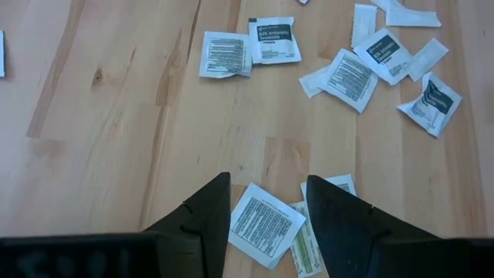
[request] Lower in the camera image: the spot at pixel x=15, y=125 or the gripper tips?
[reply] The gripper tips are lower in the camera image.
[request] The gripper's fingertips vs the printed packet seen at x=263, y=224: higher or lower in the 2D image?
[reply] The gripper's fingertips are higher in the 2D image.
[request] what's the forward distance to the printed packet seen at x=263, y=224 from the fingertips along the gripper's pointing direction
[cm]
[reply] 8.2 cm along the approach axis.
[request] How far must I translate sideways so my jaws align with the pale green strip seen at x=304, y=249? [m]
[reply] From here, 0.037 m right.
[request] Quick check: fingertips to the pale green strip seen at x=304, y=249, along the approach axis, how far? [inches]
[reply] Roughly 2.9 in.
